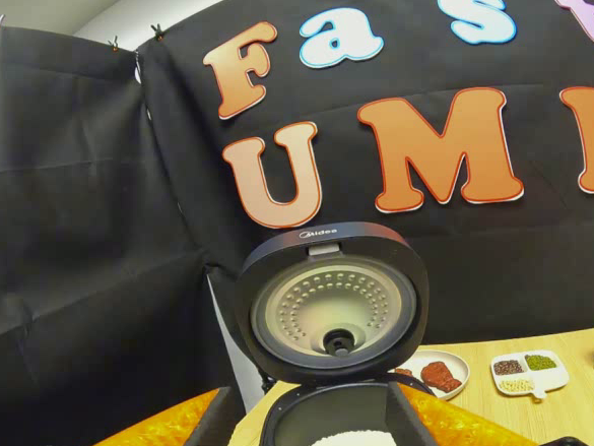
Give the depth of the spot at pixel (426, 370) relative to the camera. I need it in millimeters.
596

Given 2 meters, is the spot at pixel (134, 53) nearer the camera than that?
yes

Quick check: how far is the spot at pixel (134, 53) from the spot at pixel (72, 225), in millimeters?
925

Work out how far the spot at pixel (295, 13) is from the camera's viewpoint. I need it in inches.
31.6

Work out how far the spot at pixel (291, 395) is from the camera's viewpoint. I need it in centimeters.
40.6

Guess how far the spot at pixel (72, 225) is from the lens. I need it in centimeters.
70.4

